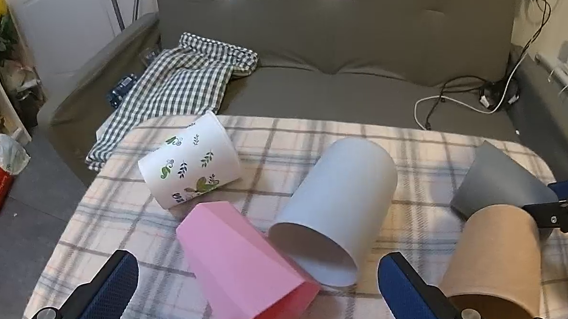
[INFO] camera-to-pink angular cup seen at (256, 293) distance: 152 mm
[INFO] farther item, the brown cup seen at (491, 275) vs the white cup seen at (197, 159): The white cup
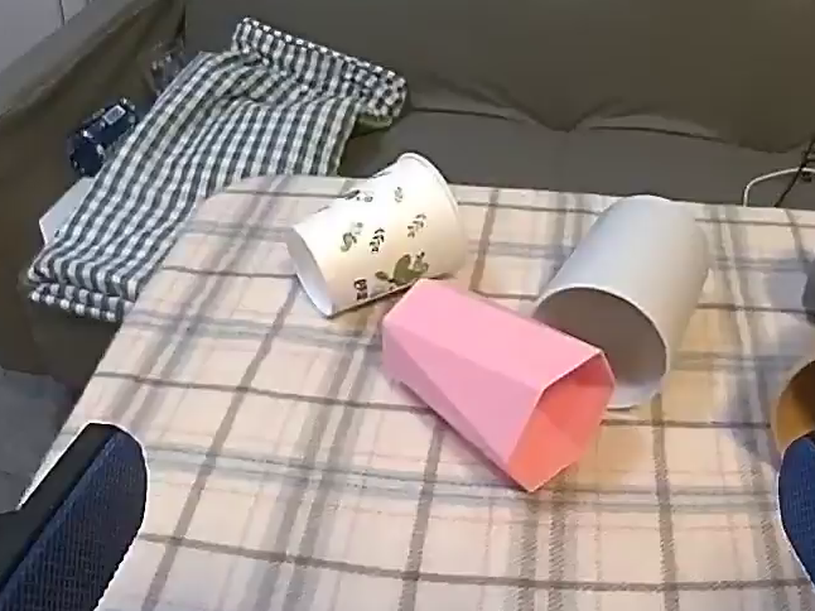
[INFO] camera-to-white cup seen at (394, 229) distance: 405 mm
